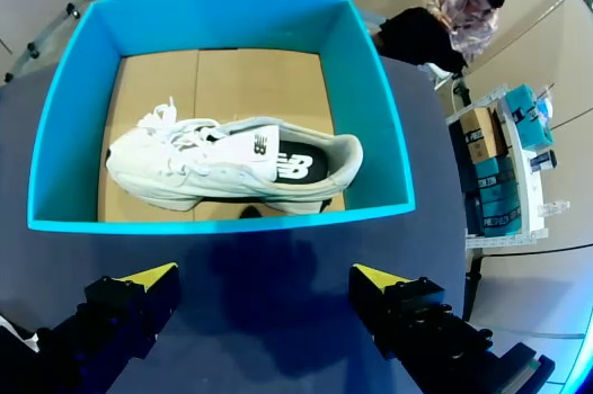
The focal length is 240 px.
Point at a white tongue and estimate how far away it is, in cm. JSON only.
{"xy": [251, 148], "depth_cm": 21.0}
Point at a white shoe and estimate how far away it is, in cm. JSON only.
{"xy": [174, 163], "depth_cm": 21.2}
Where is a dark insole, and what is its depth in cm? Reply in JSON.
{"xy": [301, 161], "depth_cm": 28.3}
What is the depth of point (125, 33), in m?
0.266
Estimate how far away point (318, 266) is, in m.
0.310
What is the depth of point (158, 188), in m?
0.229
